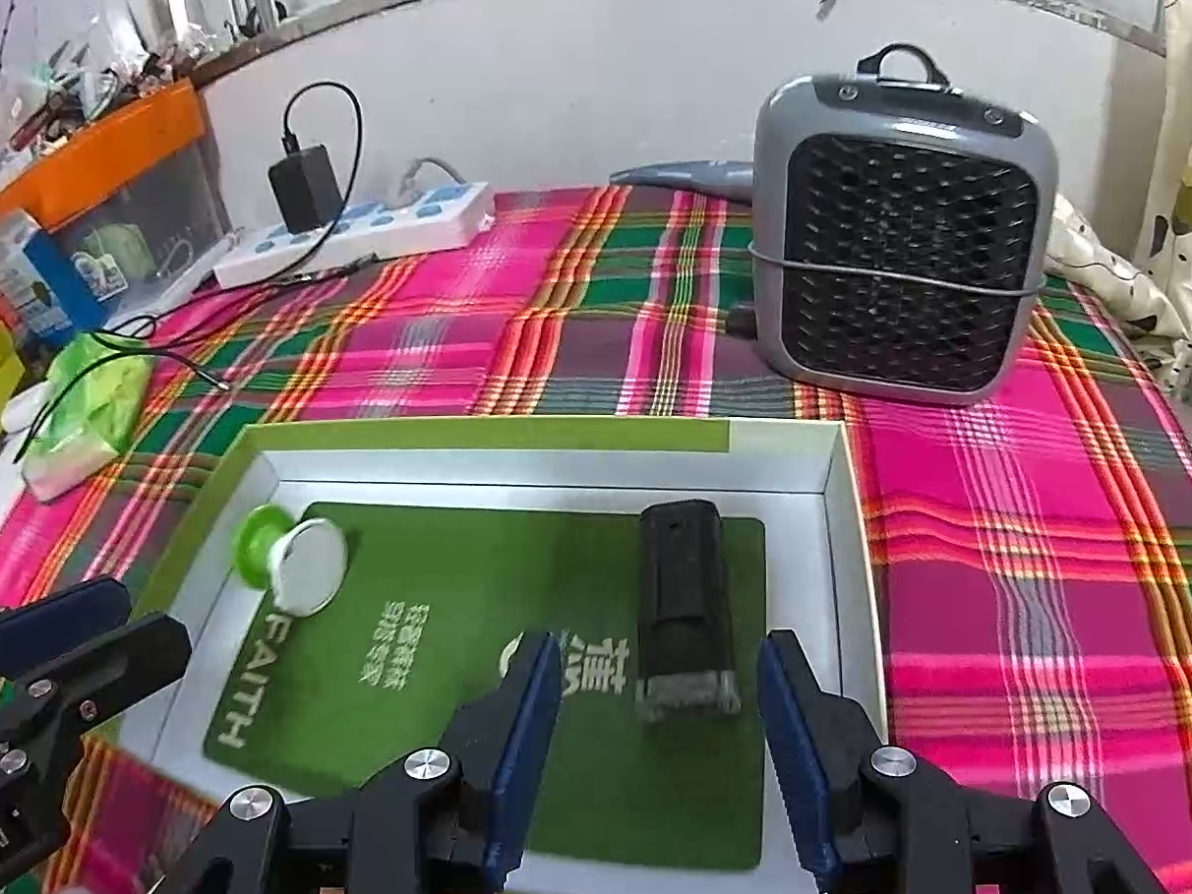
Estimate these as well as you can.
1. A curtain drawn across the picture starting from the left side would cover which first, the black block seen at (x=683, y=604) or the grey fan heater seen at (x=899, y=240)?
the black block
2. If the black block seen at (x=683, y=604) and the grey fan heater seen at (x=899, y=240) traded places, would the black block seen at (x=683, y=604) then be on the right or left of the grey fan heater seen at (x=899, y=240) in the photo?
right
